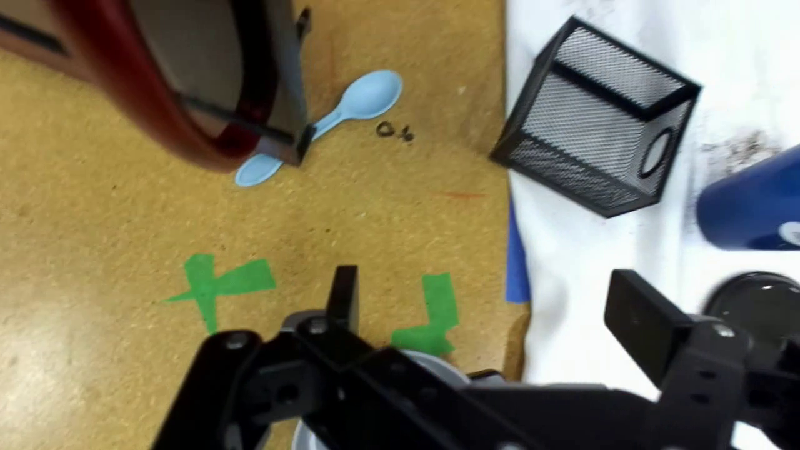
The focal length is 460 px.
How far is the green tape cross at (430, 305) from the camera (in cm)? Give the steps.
Actual span ~ 5.6 cm
Edge pixels: (421, 351), (436, 275)
Span in pixels = sqrt((436 - 421)**2 + (351 - 275)**2) = 77 px
Depth = focal length * actual span / span in pixels = 460 * 5.6 / 77 = 33.5 cm
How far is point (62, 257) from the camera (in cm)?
30.7
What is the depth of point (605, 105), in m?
0.366
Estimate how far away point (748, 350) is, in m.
0.109
